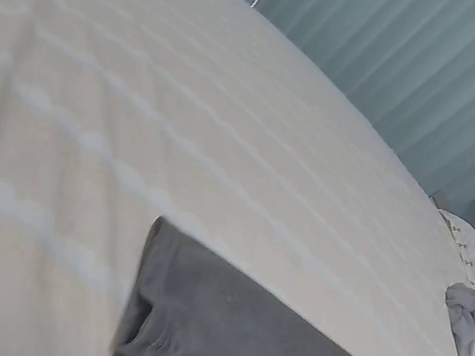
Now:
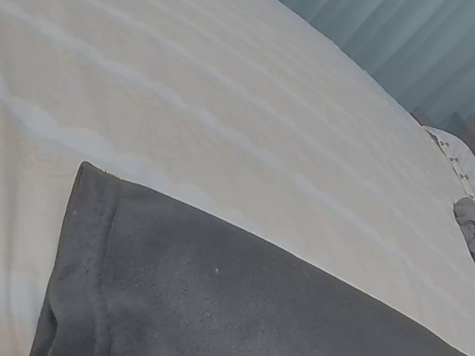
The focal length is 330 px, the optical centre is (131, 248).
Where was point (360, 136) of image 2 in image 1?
[366, 216]
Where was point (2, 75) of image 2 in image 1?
[110, 139]
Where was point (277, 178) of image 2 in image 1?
[282, 244]
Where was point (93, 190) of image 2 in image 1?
[166, 235]
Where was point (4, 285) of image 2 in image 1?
[106, 278]
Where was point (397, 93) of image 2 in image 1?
[421, 175]
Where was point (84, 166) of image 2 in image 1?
[161, 218]
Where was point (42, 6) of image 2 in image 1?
[136, 80]
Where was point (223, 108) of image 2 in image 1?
[253, 183]
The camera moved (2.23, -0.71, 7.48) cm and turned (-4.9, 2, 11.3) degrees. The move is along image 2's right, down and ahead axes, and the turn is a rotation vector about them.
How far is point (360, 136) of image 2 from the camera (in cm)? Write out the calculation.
Same point in image 1: (366, 216)
Lens distortion: too large to triangulate
Depth ≈ 36.7 cm
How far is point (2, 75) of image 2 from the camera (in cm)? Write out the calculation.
Same point in image 1: (110, 139)
Lens distortion: too large to triangulate
Depth ≈ 13.7 cm
